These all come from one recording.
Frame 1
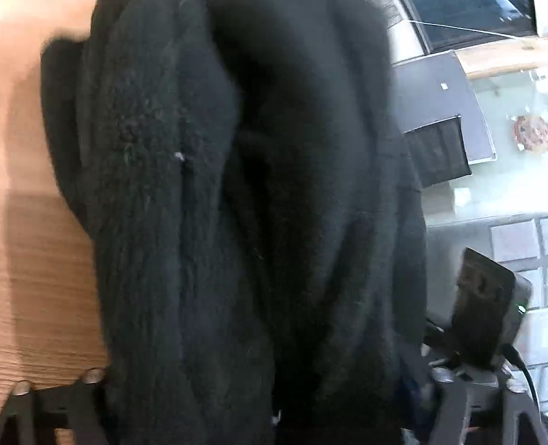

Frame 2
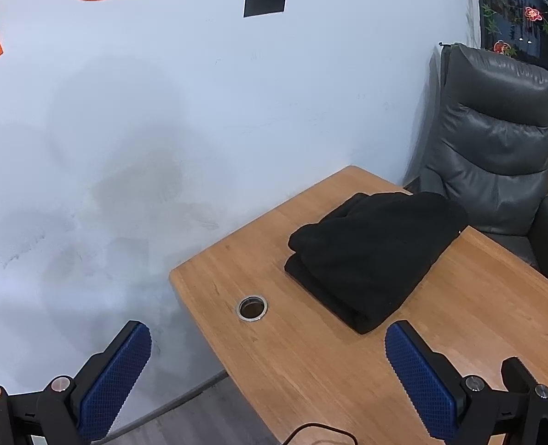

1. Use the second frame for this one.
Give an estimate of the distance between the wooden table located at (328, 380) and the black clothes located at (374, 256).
25.3 centimetres
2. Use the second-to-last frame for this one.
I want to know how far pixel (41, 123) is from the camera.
9.7 centimetres
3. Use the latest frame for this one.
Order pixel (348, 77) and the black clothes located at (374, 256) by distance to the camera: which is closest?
The black clothes located at (374, 256)
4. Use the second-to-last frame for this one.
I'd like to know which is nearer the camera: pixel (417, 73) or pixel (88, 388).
Pixel (88, 388)
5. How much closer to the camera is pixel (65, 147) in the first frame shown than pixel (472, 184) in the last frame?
94.1 centimetres
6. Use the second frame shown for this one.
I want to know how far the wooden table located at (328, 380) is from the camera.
44.2 centimetres
